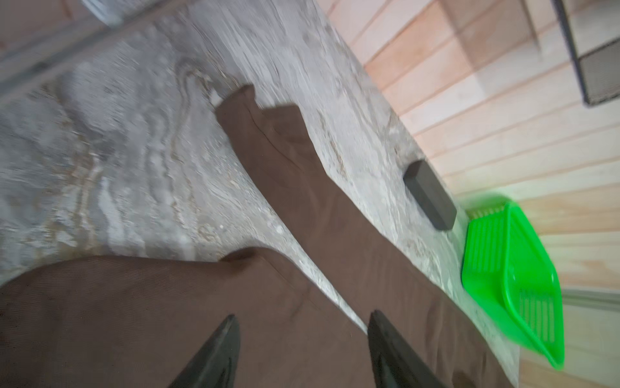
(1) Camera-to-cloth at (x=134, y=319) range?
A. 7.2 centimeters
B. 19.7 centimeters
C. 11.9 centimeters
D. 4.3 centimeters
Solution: B
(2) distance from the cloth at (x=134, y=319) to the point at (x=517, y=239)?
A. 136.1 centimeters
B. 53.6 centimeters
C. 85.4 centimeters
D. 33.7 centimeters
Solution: C
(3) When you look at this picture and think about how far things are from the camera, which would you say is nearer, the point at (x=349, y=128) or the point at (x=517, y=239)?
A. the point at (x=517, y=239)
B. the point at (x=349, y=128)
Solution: B
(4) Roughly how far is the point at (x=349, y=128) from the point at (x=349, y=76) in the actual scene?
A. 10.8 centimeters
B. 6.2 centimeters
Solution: A
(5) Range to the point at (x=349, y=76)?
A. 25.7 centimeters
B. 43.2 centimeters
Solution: B
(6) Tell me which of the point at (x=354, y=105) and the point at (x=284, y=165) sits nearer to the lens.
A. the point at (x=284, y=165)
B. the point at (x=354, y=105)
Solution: A
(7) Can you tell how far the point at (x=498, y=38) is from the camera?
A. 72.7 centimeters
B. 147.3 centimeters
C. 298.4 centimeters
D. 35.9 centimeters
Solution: D
